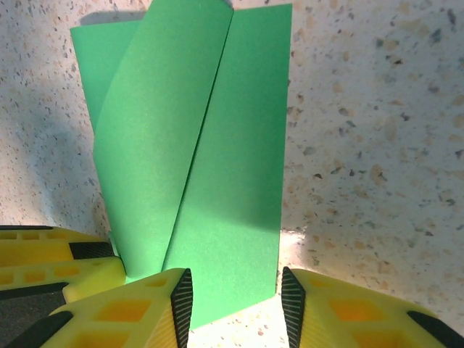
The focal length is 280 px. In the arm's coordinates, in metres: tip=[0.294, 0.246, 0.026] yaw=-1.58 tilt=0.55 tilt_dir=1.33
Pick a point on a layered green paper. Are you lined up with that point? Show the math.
Layered green paper: pixel (184, 83)
Spot straight below the gripper: (261, 254)
Offset right in the image ≈ -0.031 m
Offset up in the image ≈ 0.062 m
Image right, in the arm's axes = (cos(yaw), sin(yaw)) = (cos(-1.58), sin(-1.58)) = (-0.009, -1.000)
Image up, in the arm's axes = (-sin(yaw), cos(yaw)) = (1.000, -0.009)
Move = offset right × image right + offset up × image up = -0.031 × (-0.009, -1.000) + 0.062 × (1.000, -0.009) = (0.062, 0.030) m
Target = tip + move = (0.294, 0.246) + (0.062, 0.030) = (0.356, 0.276) m
Length of the move = √(0.062² + 0.030²) = 0.069 m
Lined up (within 0.02 m)? 0.069 ≥ 0.02, so no
